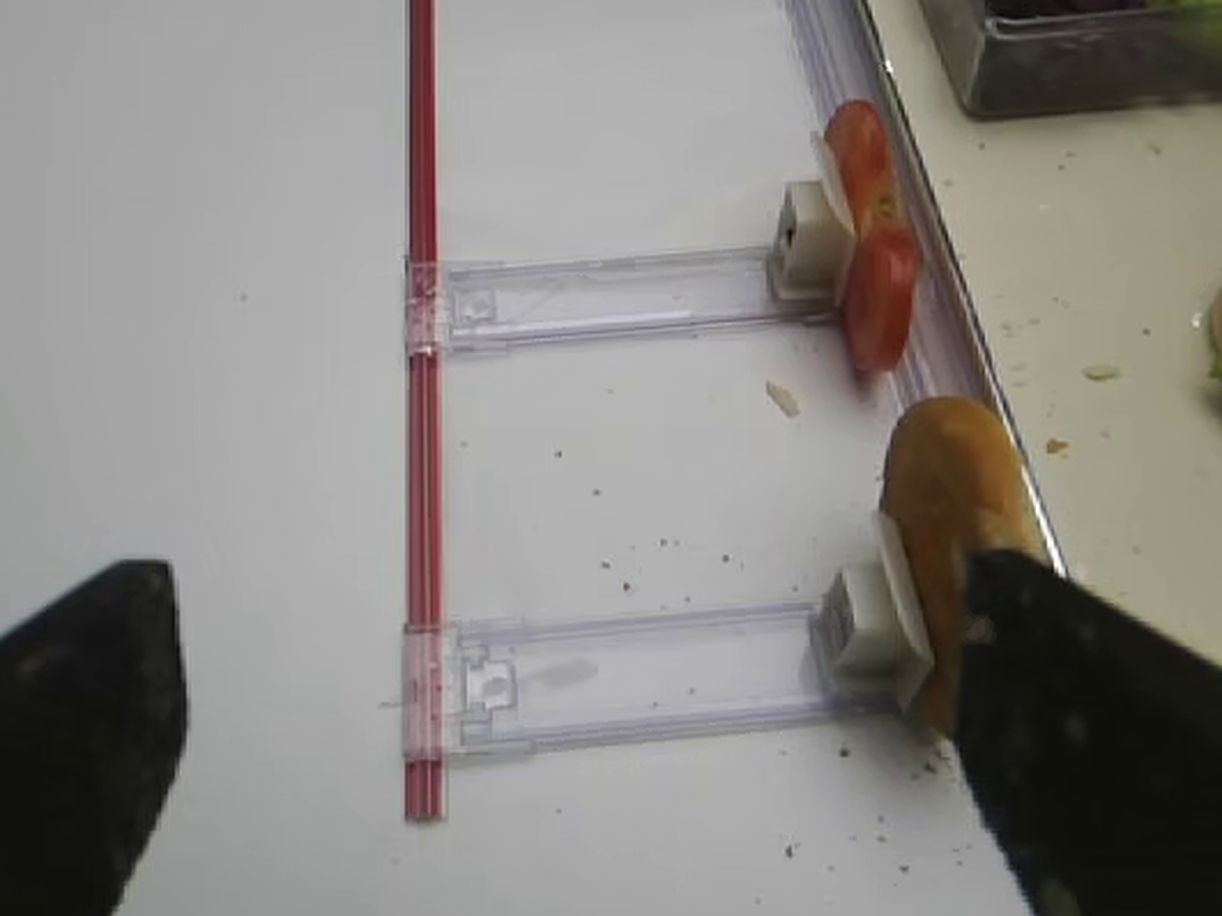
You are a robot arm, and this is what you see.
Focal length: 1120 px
Find the distance between the red strip at (426, 551) and the camera. In inches, please.
13.8 inches, roughly.
For the log: distance between the red tomato slice at (887, 258) and the red strip at (426, 551), in inches?
Roughly 6.6 inches.
wondering how long the red tomato slice at (887, 258) is
In inches, please.
Roughly 1.9 inches at its longest.
